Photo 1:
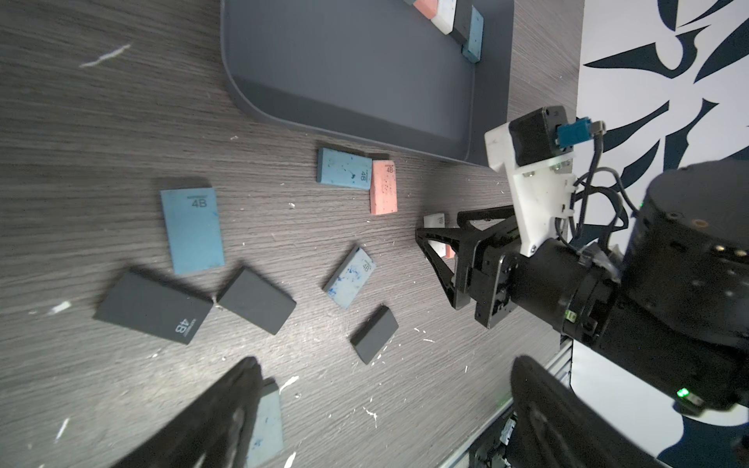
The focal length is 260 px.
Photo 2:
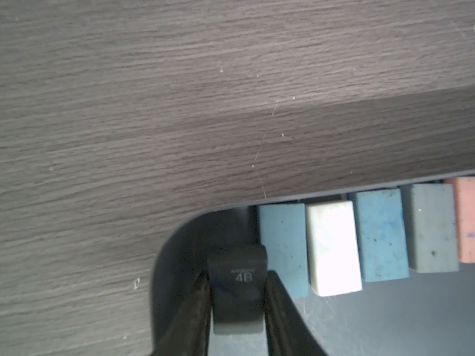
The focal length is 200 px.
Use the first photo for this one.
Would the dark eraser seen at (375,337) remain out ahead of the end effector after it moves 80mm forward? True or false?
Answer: true
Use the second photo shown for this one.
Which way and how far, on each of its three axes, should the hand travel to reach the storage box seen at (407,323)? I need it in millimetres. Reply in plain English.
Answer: Travel 101mm to the right, 39mm down and 4mm forward.
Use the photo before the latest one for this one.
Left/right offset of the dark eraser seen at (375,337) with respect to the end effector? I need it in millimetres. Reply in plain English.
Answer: Estimate: 5mm to the left.
